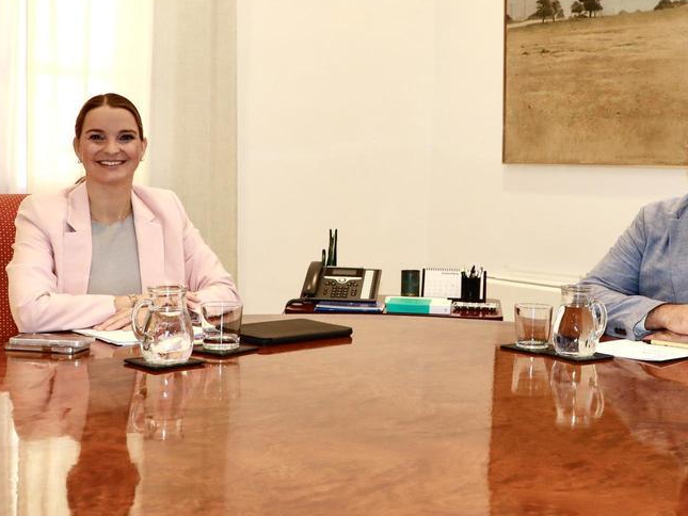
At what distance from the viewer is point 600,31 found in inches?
192

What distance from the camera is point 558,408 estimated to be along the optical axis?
1.67 m

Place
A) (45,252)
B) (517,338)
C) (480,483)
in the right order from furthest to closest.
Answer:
(45,252), (517,338), (480,483)

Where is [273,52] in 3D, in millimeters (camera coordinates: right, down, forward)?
(-347, -1015, 5188)

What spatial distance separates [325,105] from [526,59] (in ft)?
3.45

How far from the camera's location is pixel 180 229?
3131 mm

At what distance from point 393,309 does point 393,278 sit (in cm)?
281

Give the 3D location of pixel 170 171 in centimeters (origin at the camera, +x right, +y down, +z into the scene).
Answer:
(-77, -39, 471)

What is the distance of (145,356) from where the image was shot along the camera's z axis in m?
1.99

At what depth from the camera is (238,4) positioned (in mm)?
5032

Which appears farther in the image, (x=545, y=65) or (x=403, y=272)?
(x=545, y=65)

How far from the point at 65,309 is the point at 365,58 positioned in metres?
3.31

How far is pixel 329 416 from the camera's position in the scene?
161cm

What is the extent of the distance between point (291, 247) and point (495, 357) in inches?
129

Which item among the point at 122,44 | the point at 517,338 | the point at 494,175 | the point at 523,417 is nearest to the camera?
the point at 523,417

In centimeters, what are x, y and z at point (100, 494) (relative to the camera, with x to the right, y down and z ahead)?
(-27, 27, 120)

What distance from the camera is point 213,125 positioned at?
15.9ft

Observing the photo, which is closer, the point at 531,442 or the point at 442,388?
the point at 531,442

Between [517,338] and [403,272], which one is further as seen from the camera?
[403,272]

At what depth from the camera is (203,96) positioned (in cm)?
475

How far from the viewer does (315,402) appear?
1706 mm

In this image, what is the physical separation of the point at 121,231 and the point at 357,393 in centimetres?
147

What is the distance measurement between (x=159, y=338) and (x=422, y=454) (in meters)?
0.76
